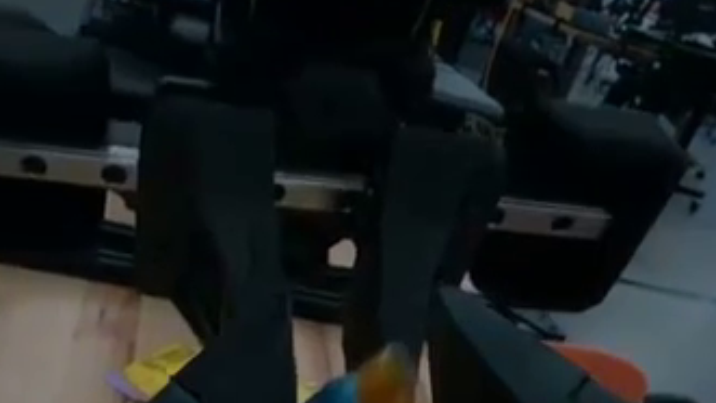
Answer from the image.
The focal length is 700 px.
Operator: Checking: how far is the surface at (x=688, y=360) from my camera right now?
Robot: ~276.6 cm
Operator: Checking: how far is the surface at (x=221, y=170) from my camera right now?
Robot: ~15.2 cm
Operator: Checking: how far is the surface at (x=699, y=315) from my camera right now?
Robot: ~320.6 cm
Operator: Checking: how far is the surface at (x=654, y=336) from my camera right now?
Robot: ~286.2 cm
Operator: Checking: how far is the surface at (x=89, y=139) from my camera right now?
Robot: ~17.1 cm
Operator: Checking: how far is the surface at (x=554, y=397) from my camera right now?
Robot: ~7.2 cm
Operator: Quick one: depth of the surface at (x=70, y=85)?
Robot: ~15.8 cm
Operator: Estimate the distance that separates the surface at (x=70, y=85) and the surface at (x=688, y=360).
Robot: ~297.1 cm
